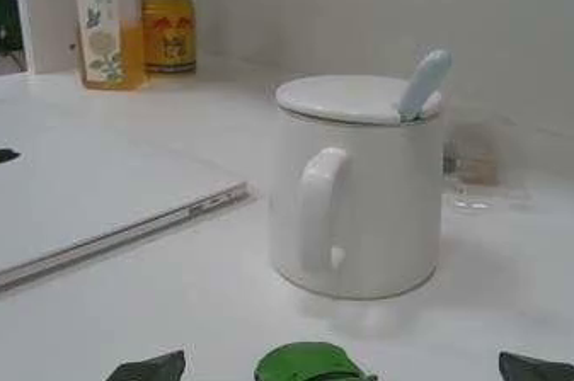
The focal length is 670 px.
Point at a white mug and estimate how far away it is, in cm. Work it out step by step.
Location: (358, 172)
Edges: (273, 182), (442, 191)
Size in pixels = sqrt((442 - 273)^2 + (191 - 182)^2) = 169 px
Actual size: about 8.4 cm
Distance from the camera = focal length * actual size / size in pixels = 670 * 8.4 / 169 = 33.3 cm
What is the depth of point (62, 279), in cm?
34.2
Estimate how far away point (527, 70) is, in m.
0.602
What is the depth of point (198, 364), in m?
0.282
